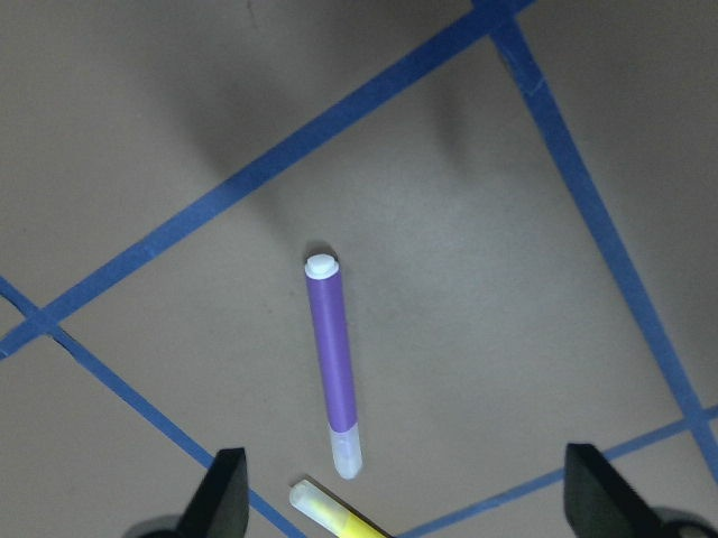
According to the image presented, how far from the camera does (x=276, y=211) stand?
0.222 meters

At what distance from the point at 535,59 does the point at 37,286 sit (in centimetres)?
23.5

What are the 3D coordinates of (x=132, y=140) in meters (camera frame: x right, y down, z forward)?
(-0.091, -0.052, 0.207)

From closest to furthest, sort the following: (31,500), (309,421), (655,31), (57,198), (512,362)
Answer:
(655,31) < (57,198) < (512,362) < (309,421) < (31,500)

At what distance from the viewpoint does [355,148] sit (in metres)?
0.208

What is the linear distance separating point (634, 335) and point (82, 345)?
0.271 m

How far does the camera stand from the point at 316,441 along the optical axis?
0.950ft

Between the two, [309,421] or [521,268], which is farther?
[309,421]

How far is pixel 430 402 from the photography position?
0.903 ft

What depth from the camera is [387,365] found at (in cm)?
26.3

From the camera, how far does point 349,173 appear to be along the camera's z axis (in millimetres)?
213

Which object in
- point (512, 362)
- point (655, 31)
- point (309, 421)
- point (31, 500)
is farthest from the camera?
point (31, 500)

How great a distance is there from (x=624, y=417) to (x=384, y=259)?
163mm

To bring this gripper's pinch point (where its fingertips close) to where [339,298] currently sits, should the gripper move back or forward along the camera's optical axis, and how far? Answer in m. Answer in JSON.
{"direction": "forward", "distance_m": 0.071}

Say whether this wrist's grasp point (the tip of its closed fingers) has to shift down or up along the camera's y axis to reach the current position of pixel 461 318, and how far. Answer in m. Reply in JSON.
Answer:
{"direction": "up", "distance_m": 0.035}

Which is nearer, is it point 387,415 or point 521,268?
point 521,268

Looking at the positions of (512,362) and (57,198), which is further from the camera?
(512,362)

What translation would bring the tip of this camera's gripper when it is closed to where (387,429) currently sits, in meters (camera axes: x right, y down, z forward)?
(0.002, 0.030, 0.125)

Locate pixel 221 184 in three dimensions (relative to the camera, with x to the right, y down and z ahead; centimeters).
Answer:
(-5.8, -3.6, 21.6)

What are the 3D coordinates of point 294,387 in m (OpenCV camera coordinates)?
(-0.035, 0.060, 0.270)

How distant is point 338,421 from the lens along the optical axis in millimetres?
265

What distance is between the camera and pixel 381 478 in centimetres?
30.5

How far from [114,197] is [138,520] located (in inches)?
8.57

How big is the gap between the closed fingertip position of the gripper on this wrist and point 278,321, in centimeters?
10.9

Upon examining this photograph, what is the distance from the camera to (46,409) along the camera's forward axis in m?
0.280

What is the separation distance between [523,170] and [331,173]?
0.078m

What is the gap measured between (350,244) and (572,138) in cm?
10.0
